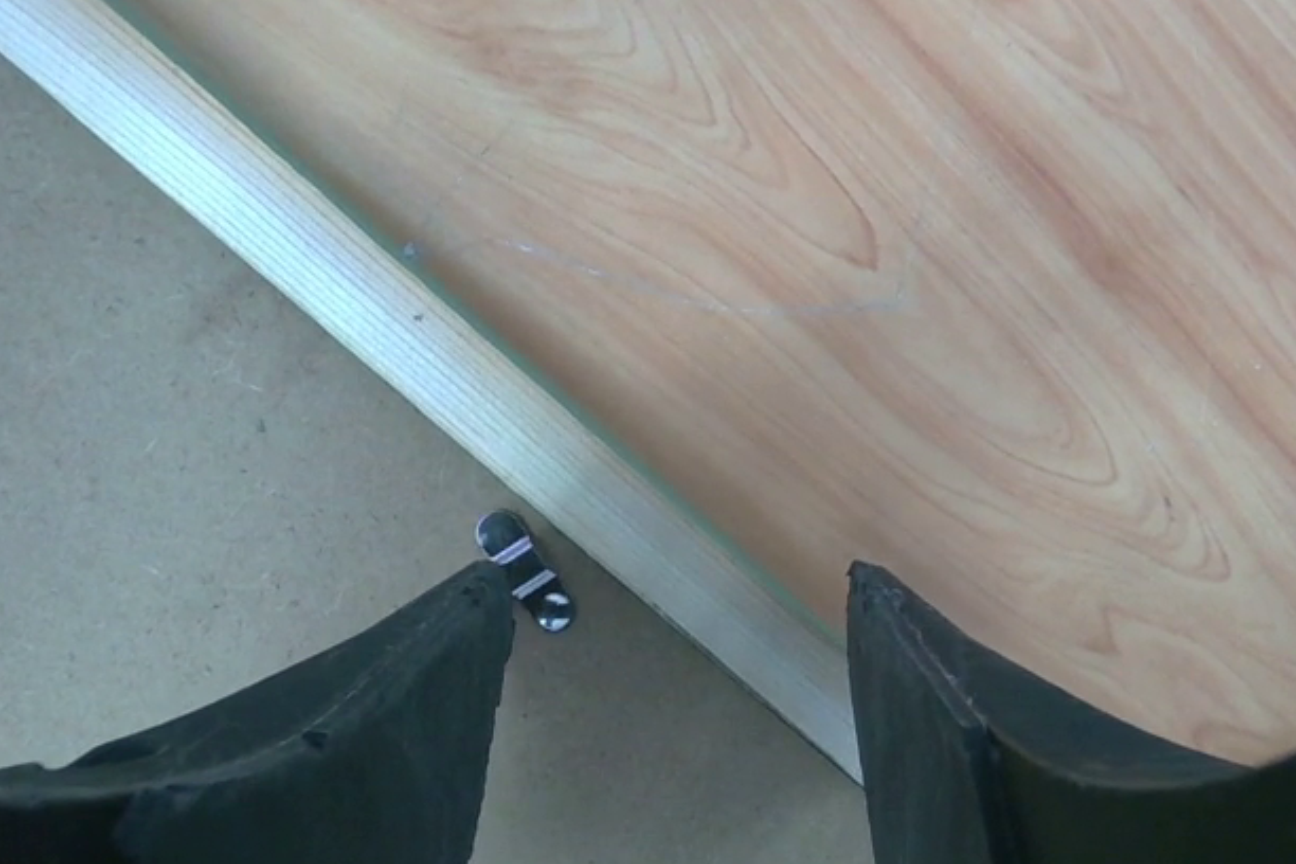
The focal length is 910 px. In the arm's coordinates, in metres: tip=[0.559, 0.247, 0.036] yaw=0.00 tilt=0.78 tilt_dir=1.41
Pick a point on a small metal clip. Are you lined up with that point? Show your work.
Small metal clip: pixel (507, 543)
Spot straight below the gripper: (668, 581)
Offset right in the image ≈ -0.027 m
Offset up in the image ≈ 0.007 m
Image right, in the arm's axes = (cos(yaw), sin(yaw)) = (cos(0.00), sin(0.00)) = (1.000, 0.000)
Image up, in the arm's axes = (-sin(yaw), cos(yaw)) = (0.000, 1.000)
Move = offset right × image right + offset up × image up = -0.027 × (1.000, 0.000) + 0.007 × (0.000, 1.000) = (-0.027, 0.007) m
New position = tip + move = (0.559, 0.247) + (-0.027, 0.007) = (0.532, 0.254) m
Length of the move = √((-0.027)² + 0.007²) = 0.028 m
Lined up (within 0.02 m)? 0.028 ≥ 0.02, so no
